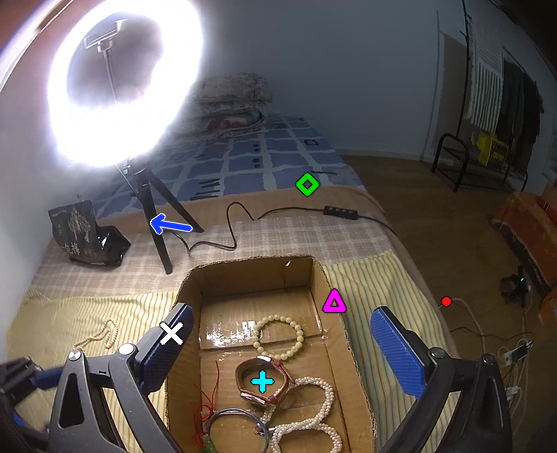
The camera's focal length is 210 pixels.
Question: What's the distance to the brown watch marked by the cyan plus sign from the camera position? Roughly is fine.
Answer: 0.20 metres

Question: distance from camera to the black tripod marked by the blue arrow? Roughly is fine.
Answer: 0.31 metres

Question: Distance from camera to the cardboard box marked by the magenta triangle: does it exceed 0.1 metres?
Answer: Yes

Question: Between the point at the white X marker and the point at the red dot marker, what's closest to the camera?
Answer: The point at the white X marker

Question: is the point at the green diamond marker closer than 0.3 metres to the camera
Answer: No

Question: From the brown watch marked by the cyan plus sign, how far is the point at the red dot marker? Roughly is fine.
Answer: 0.75 metres

